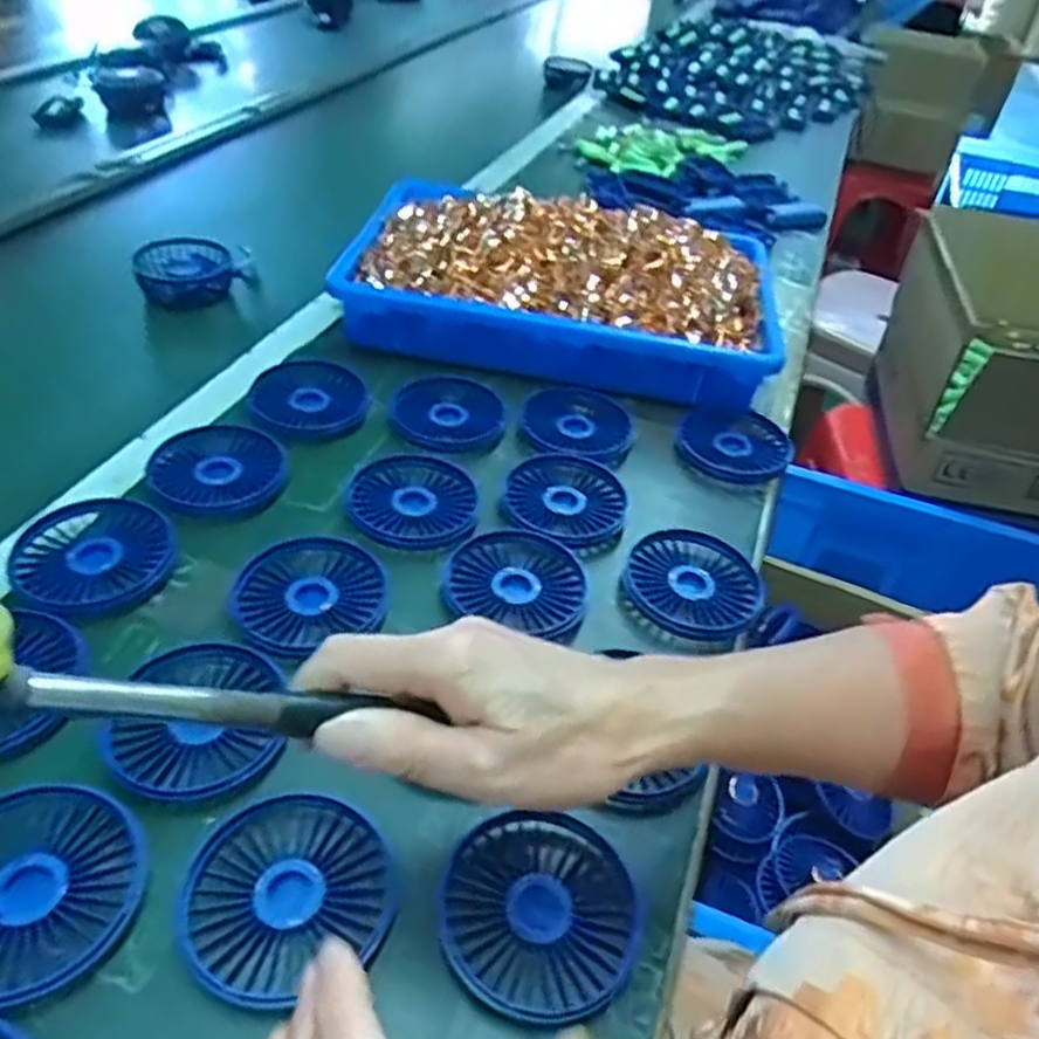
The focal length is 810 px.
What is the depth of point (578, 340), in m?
0.69
